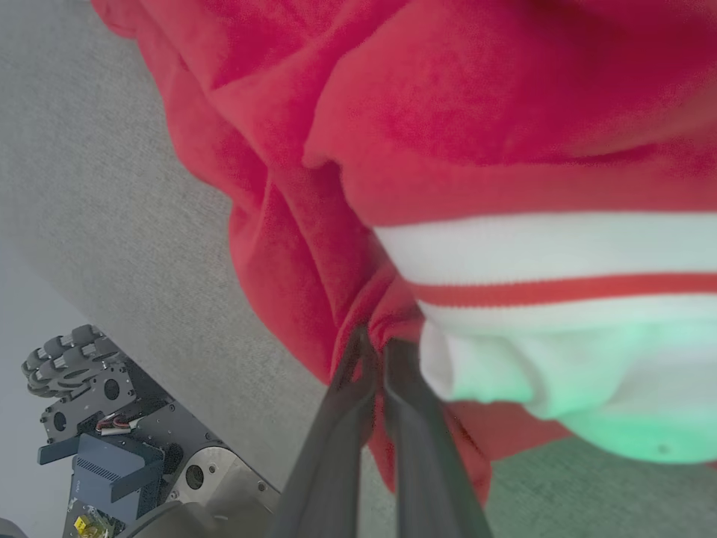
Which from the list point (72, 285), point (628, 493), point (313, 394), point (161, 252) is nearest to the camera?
point (628, 493)

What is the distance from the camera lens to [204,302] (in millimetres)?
153

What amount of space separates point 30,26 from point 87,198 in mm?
105

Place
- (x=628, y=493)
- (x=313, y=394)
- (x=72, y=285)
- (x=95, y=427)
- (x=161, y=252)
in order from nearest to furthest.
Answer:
(x=628, y=493), (x=313, y=394), (x=161, y=252), (x=72, y=285), (x=95, y=427)

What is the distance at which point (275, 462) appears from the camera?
15.1 centimetres

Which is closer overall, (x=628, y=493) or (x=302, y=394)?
(x=628, y=493)

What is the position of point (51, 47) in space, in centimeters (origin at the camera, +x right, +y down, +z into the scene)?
(-15.5, -11.2, 18.3)

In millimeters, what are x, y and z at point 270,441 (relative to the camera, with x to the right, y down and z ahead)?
(-36, 70, 151)

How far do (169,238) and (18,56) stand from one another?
0.500 ft

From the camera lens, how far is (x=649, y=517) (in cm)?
9.7

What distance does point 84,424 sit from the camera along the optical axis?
412 mm

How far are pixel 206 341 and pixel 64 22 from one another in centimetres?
17.4

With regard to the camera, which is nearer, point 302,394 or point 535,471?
point 535,471

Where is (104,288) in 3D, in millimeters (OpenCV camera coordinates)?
(-121, 9, 178)

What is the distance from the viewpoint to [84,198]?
178 millimetres

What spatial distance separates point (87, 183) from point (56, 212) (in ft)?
0.099

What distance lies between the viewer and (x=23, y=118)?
196 millimetres

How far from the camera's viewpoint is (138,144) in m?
0.161

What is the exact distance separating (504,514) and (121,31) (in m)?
0.229

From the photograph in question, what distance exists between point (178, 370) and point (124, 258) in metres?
0.057

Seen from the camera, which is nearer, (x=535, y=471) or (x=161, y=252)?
(x=535, y=471)

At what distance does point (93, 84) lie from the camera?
0.171m

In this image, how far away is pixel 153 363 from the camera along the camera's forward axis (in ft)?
0.565
